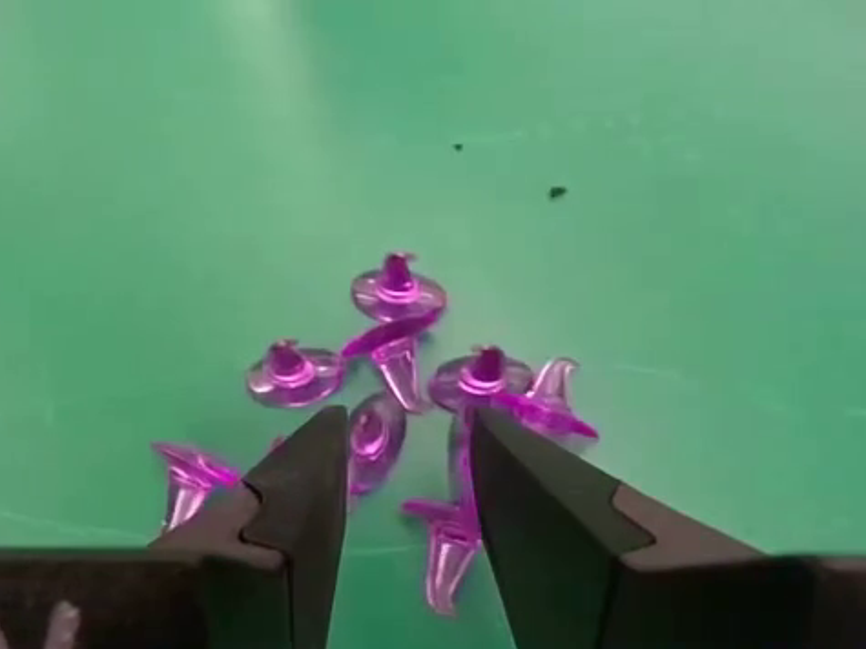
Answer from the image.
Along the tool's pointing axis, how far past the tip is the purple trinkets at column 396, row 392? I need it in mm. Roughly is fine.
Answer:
33 mm ahead.
